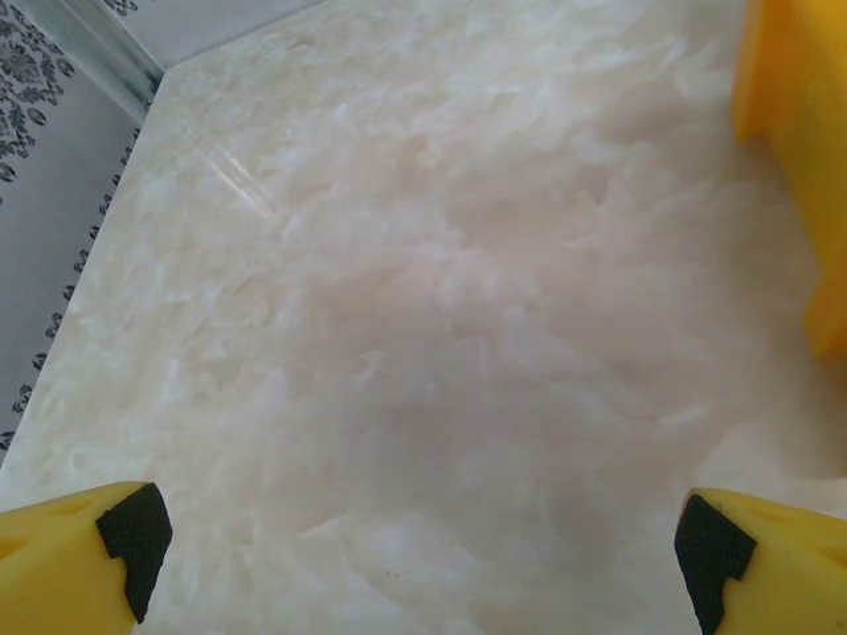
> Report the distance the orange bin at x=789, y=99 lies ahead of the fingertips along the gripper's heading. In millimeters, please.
107
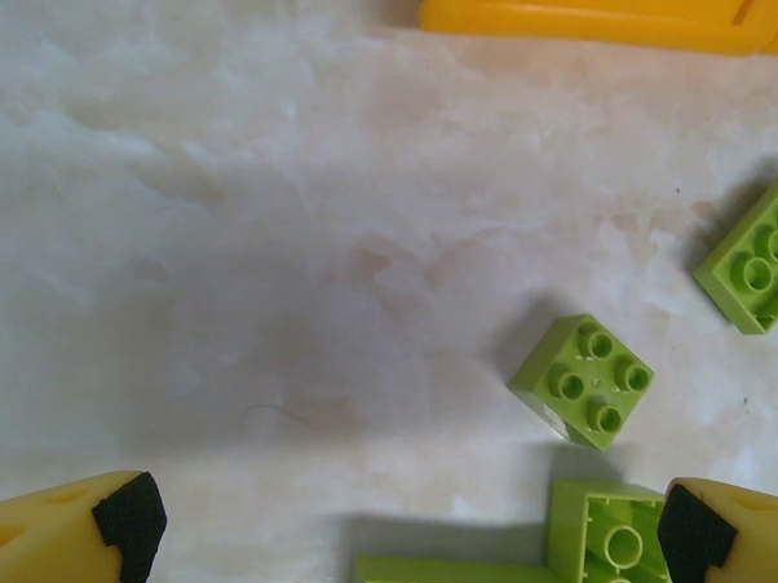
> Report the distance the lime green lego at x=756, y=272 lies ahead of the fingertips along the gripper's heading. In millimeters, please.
108
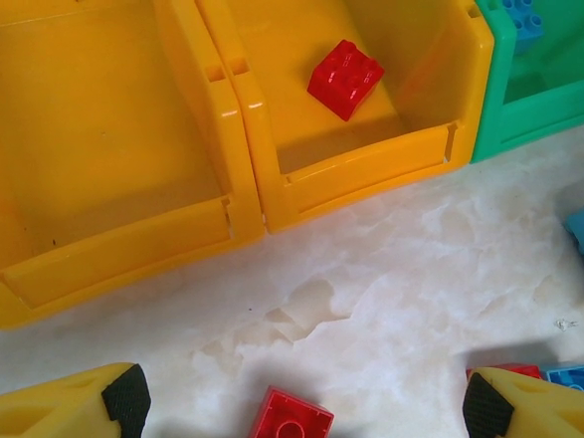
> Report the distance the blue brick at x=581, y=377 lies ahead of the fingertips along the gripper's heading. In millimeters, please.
89
